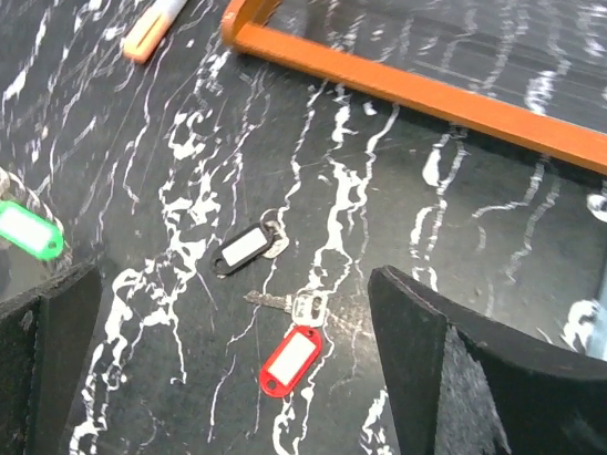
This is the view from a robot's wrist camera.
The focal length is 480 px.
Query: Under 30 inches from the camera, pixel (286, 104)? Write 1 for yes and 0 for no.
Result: 1
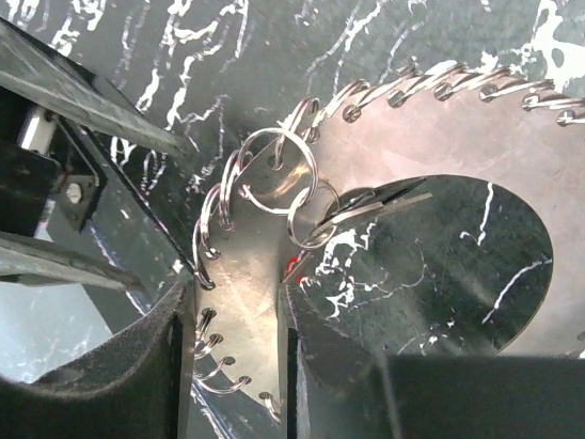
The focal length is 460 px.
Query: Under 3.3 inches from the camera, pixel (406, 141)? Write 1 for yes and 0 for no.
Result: 0
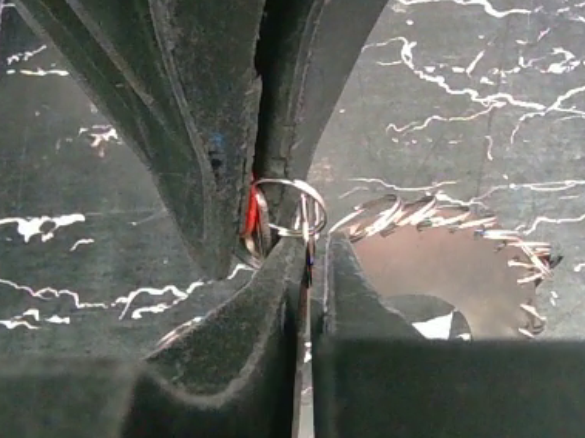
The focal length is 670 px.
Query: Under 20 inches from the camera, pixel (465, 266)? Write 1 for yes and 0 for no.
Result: 1
